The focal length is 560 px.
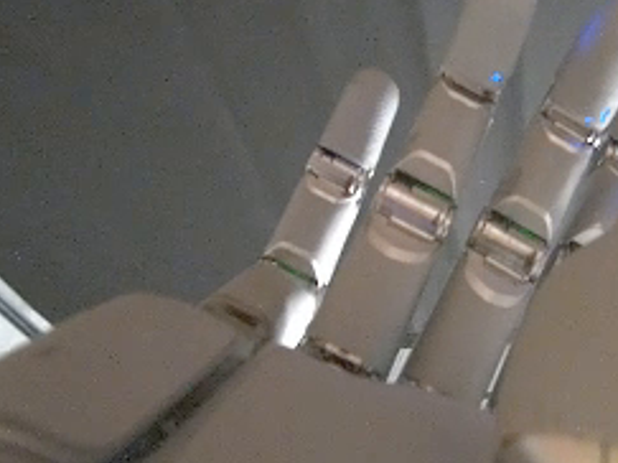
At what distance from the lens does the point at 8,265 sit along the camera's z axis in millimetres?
835

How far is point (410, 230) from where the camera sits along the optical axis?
0.116 meters

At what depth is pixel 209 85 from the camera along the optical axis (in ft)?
1.939

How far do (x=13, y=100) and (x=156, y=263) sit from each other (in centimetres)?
22.7

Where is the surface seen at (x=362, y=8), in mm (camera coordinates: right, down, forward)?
(51, -178, 506)

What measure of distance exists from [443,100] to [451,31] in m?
0.421

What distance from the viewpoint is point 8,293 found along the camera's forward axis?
2.895 ft

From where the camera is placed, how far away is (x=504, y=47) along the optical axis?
0.372ft

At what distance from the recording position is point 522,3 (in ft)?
0.369

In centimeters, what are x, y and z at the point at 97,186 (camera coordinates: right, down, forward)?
(-21.5, -4.3, 71.1)

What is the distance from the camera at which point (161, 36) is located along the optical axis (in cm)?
56.6

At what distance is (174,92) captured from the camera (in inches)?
23.82

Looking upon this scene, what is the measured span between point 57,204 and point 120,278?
0.400 ft

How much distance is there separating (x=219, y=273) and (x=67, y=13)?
0.322 metres

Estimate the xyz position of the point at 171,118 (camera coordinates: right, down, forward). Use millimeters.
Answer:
(-124, -102, 625)

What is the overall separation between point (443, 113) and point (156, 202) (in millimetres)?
626

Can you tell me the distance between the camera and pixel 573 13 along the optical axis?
1.520ft

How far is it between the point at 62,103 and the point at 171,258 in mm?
212
